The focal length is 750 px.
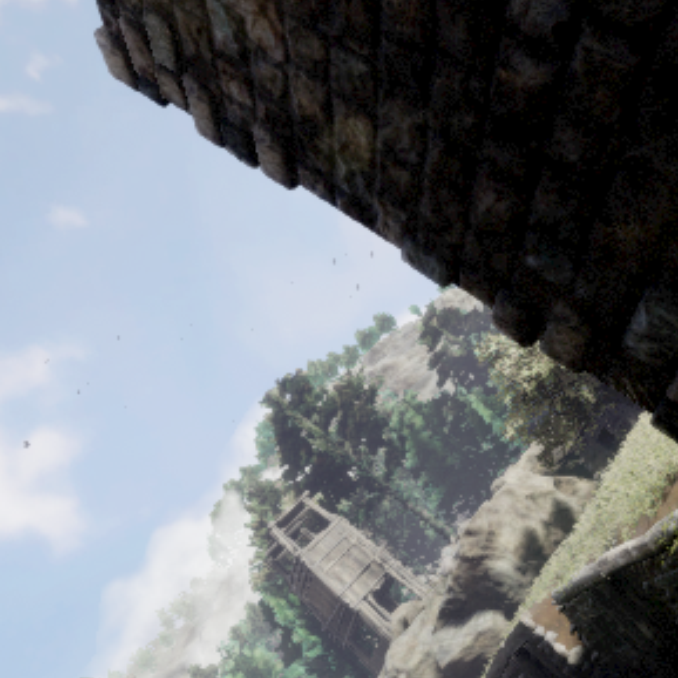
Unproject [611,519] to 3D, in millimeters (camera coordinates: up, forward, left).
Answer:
(-3334, 14337, -5150)

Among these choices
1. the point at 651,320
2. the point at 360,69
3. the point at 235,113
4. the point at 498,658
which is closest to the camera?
the point at 651,320

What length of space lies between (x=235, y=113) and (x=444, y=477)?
49998mm

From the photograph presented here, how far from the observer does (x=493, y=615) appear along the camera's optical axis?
96.3ft

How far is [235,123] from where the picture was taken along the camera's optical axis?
6.32 metres

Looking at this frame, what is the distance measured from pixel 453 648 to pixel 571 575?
13.9 m

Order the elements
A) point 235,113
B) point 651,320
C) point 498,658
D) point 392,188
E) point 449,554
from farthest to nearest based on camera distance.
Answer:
point 449,554, point 498,658, point 235,113, point 392,188, point 651,320

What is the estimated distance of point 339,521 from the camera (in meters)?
41.8

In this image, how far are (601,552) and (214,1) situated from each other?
1294cm

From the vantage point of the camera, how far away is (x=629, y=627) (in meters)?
15.8

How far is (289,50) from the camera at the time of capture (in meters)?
5.10

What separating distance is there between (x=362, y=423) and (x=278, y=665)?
896 inches

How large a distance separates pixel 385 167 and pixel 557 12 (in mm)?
2023

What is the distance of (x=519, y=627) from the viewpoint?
2065 cm

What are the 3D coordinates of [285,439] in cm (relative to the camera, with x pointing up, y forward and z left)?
(-601, 4874, 322)

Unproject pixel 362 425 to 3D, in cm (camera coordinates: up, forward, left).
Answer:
(-510, 4750, -157)

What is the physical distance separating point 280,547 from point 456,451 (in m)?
14.9

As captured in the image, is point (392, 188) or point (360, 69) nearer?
point (360, 69)

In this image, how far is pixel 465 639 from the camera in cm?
2921

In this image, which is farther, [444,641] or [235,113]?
[444,641]

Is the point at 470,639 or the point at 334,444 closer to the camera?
the point at 470,639

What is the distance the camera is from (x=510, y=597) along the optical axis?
29.2m

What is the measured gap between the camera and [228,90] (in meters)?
6.04
